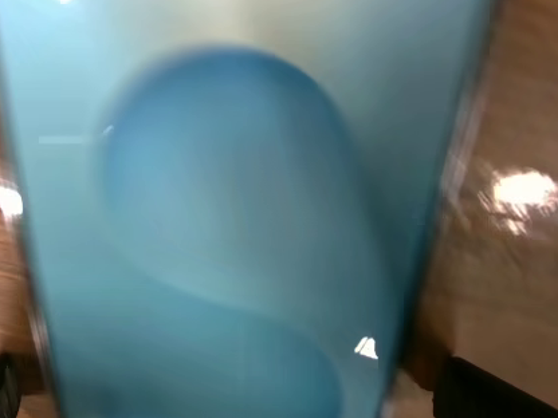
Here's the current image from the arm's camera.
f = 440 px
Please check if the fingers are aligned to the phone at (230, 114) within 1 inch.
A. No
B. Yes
A
